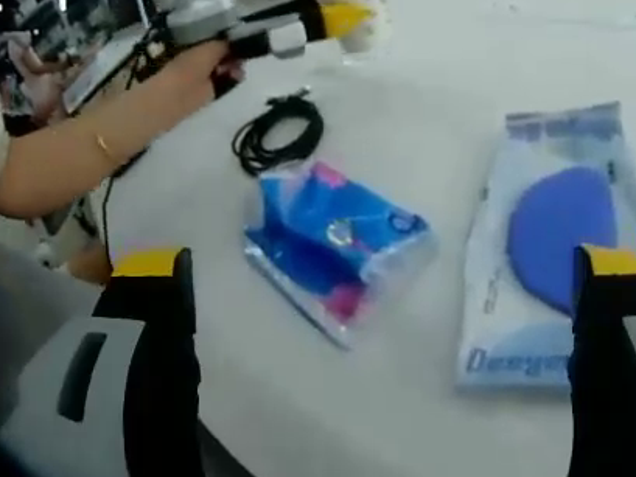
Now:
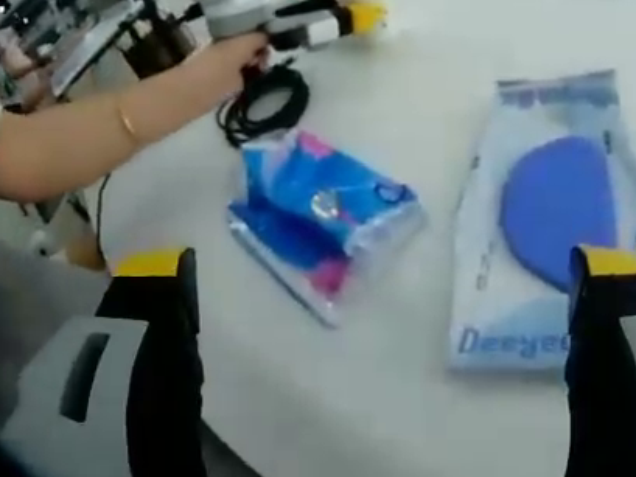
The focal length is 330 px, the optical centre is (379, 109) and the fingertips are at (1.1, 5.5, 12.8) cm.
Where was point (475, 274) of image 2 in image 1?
[483, 299]
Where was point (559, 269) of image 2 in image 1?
[562, 292]
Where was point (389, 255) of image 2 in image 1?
[402, 282]
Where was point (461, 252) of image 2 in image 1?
[470, 278]
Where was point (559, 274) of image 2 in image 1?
[562, 297]
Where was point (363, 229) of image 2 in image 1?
[377, 256]
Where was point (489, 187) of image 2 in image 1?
[497, 216]
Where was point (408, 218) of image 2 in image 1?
[420, 246]
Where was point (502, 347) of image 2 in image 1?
[508, 366]
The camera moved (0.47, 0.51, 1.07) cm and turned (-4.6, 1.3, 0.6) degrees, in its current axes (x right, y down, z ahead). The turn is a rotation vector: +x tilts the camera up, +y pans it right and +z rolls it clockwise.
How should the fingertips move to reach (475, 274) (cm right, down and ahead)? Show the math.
Same point in image 1: (483, 299)
Lens distortion: too large to triangulate
Depth by eye ≈ 15.2 cm
Right of the camera ≈ 5.0 cm
Down from the camera ≈ 8.6 cm
Offset = (right, down, depth) − fingertips = (5.0, 8.6, 15.2) − (1.1, 5.5, 12.8) = (3.9, 3.1, 2.4) cm
Between the fingers? no
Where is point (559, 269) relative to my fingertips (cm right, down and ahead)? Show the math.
Same point in image 1: (562, 292)
Lens distortion: too large to triangulate
Depth by eye ≈ 13.9 cm
Right of the camera ≈ 9.4 cm
Down from the camera ≈ 8.4 cm
Offset = (right, down, depth) − fingertips = (9.4, 8.4, 13.9) − (1.1, 5.5, 12.8) = (8.3, 2.9, 1.1) cm
Between the fingers? no
